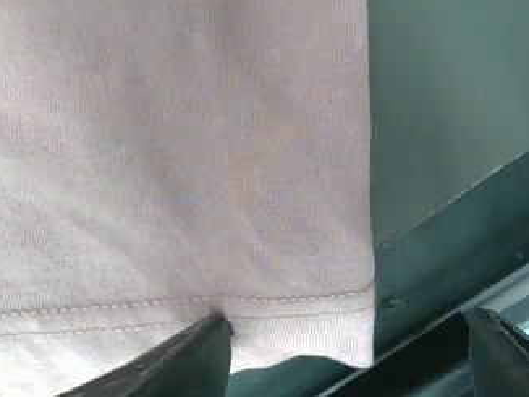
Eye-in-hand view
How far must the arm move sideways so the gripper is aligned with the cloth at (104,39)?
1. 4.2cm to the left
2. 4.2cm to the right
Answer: 1
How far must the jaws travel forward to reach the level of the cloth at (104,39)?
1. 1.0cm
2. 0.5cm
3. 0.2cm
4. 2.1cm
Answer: 4
